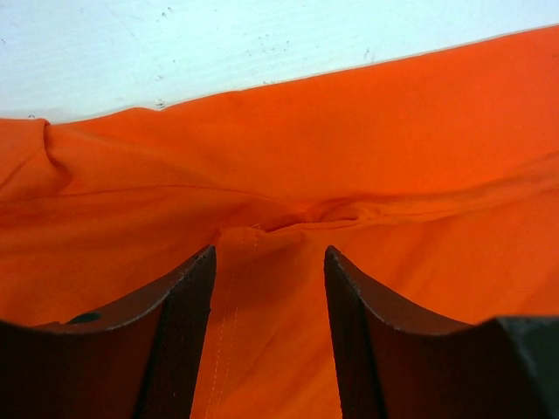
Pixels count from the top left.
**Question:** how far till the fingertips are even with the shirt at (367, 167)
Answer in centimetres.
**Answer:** 7.1

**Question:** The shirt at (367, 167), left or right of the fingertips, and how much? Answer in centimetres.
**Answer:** right 5.7

